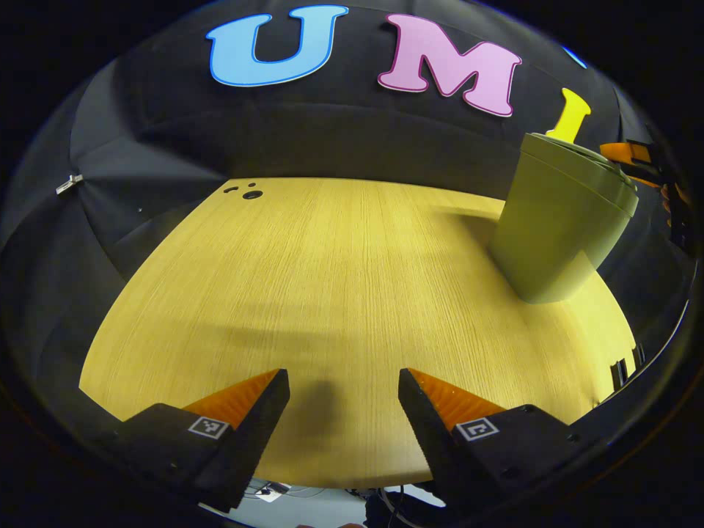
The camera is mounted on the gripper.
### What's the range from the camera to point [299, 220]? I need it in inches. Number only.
18.4

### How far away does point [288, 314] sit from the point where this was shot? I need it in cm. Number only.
28.8

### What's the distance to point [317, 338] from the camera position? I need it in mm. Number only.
264

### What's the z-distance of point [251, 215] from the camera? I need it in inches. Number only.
18.7

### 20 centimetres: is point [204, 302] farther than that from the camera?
yep

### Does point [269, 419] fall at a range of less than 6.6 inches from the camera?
yep

